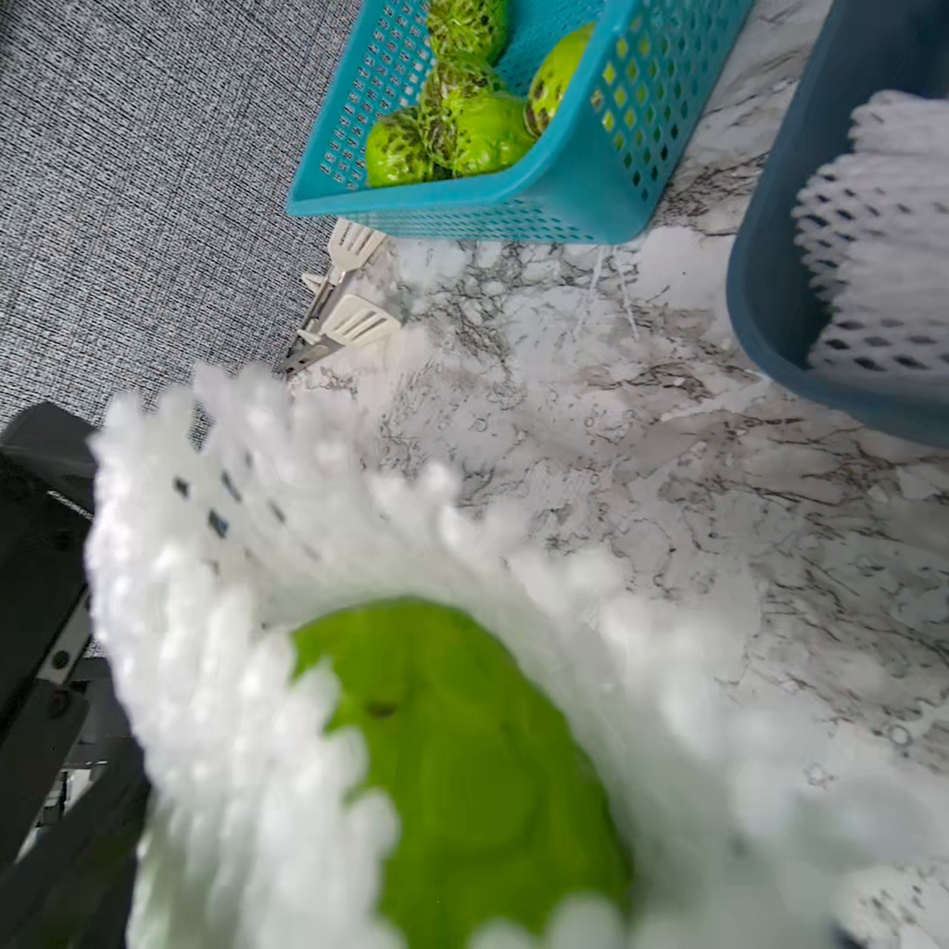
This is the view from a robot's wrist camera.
fingertip centering move for the fruit located at column 557, row 61 (cm; count right and up as positive): (+8, +14)
